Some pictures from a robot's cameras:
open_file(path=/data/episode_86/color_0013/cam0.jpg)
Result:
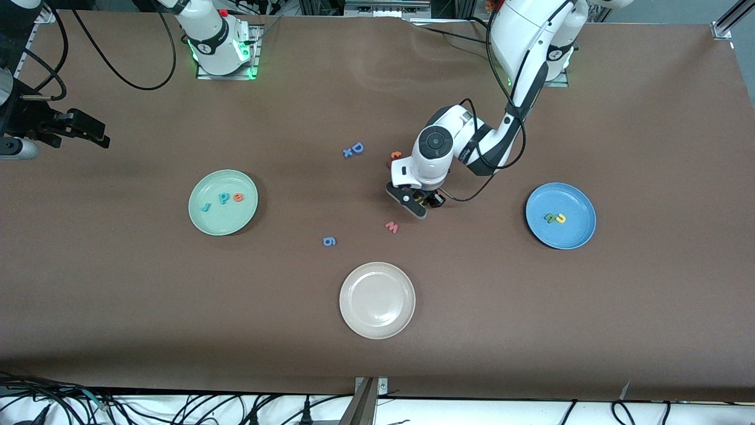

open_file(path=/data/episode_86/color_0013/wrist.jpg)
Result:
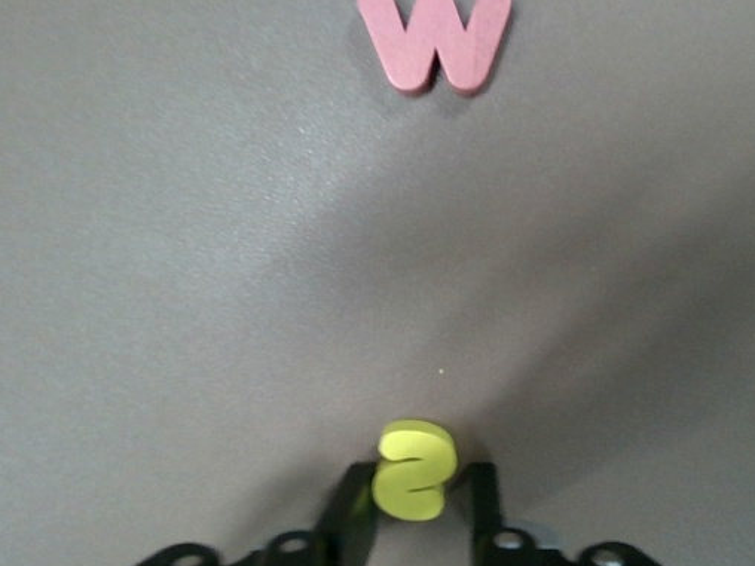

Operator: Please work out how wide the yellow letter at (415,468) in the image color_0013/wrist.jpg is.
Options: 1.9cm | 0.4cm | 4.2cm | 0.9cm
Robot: 1.9cm
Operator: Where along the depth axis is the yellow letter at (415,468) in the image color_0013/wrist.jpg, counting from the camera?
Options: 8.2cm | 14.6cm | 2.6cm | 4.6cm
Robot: 14.6cm
